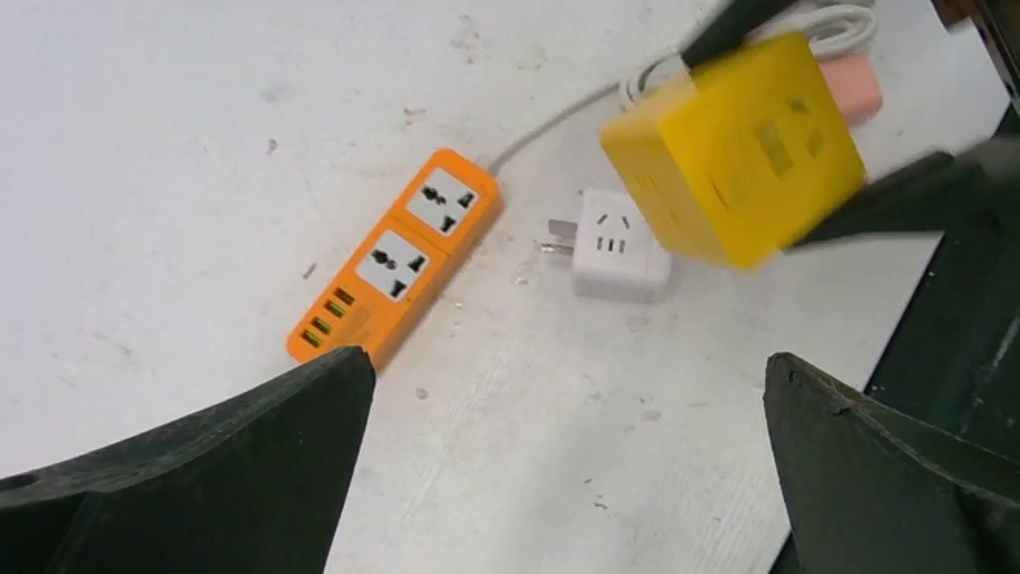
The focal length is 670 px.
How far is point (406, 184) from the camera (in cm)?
44.6
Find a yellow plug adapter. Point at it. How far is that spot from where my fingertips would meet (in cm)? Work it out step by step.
Where the fingertips would meet: pixel (565, 363), depth ≈ 14.9 cm
Yellow plug adapter: pixel (730, 151), depth ≈ 20.7 cm
Ahead = object depth − fingertip depth = 20.7 − 14.9 = 5.8 cm
Right of the fingertips ≈ 4.9 cm
Down from the fingertips ≈ -5.9 cm
Straight-line distance = √(ahead² + right² + down²) = √(5.8² + 4.9² + (-5.9)²) = 9.6 cm
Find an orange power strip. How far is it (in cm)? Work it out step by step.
Position in the image: (381, 293)
Opposite edges: (361, 243), (434, 298)
Size in pixels = √((434 − 361)² + (298 − 243)²) = 91 px
Real size ≈ 5.6 cm
Depth = focal length × real size ÷ size in pixels = 670 × 5.6 ÷ 91 = 41.2 cm
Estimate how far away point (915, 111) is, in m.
0.462
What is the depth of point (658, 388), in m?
0.423
